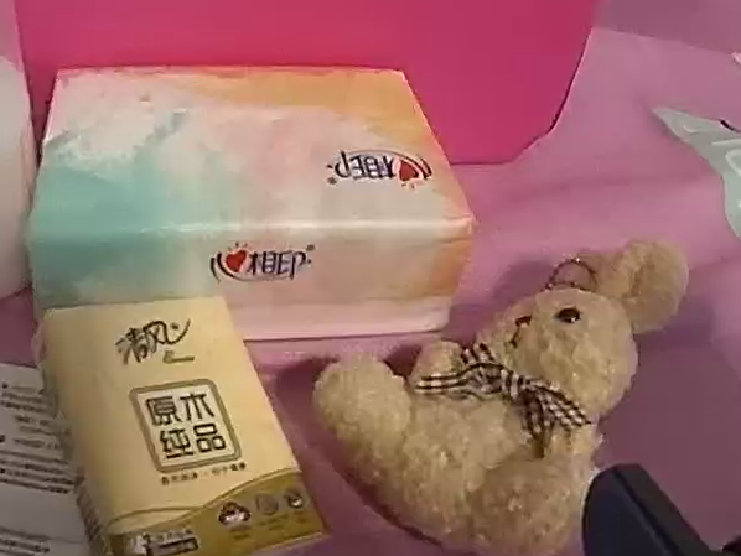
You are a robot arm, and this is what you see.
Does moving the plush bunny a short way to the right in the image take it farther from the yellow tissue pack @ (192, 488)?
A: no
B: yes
B
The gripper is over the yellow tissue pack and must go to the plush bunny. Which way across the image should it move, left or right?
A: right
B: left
A
